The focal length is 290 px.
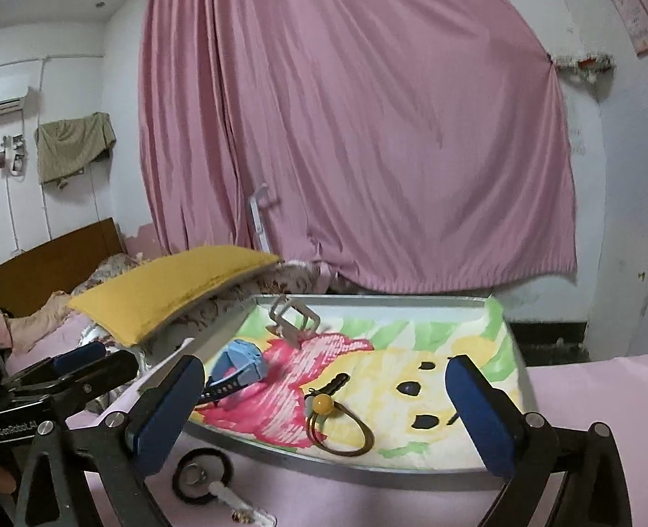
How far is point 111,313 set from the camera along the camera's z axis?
1.697ft

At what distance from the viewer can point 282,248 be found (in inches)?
59.03

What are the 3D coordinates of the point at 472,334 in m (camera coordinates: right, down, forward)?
(0.177, 0.083, 0.303)

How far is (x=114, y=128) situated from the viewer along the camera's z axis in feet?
5.96

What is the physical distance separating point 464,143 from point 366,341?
104.5 cm

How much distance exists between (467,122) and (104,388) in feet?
4.24

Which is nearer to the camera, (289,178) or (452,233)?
(452,233)

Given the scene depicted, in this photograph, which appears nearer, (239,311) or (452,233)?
(239,311)

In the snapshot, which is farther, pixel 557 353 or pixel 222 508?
pixel 557 353

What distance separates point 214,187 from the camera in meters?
1.52

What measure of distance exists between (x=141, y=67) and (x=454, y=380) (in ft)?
7.50

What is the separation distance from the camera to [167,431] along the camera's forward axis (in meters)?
0.07

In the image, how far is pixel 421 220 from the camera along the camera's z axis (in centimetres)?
121.5

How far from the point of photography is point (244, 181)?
1.44 meters

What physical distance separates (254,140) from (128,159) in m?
1.32

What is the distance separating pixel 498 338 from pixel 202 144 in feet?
5.33

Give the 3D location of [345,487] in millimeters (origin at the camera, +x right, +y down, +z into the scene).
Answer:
(15, 157, 156)

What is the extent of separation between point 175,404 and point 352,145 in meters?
1.29

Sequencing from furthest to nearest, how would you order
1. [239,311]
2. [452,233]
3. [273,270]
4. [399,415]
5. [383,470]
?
[452,233]
[273,270]
[239,311]
[399,415]
[383,470]

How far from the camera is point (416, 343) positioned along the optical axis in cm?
31.0

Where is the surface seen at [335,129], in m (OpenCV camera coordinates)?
(0.054, -0.616, 1.219)

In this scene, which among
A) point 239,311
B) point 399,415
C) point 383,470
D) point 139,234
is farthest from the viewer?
point 139,234

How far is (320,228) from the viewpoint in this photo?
141.9cm
